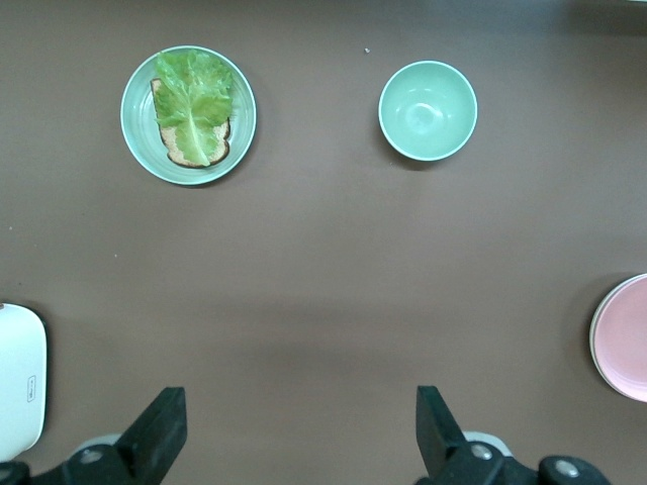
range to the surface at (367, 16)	57.4 cm.
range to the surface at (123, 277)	60.9 cm.
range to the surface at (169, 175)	58.2 cm.
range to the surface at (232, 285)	60.5 cm.
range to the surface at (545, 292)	59.4 cm.
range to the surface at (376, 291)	60.0 cm.
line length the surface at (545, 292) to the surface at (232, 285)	48.0 cm.
